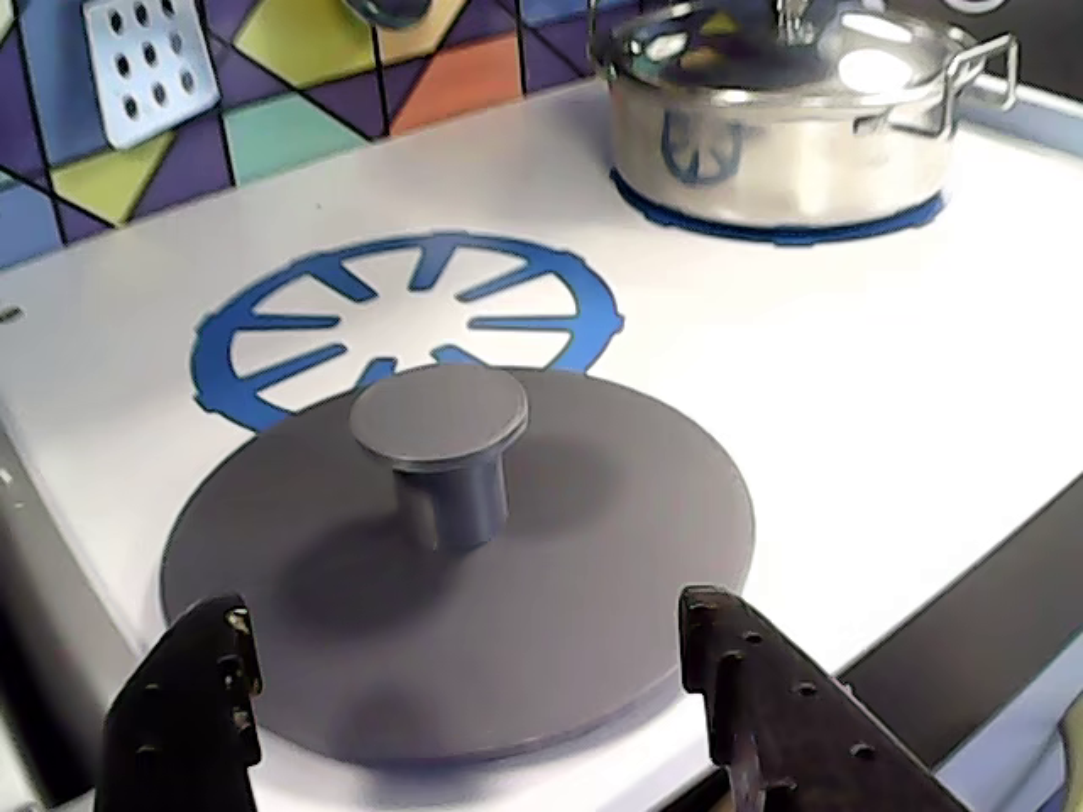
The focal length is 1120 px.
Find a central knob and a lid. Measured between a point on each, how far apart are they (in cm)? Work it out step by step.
Central knob: pixel (440, 422), depth ~ 16.1 cm
Lid: pixel (559, 510), depth ~ 17.6 cm
Gap in the image plane ~ 2.2 cm
Depth gap = 17.6 - 16.1 = 1.5 cm
Distance = sqrt(gap in the image plane**2 + depth gap**2) = sqrt(2.2**2 + 1.5**2) = 2.7 cm
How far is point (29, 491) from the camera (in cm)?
19.5
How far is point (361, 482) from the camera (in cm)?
18.6
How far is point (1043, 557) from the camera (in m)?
0.17
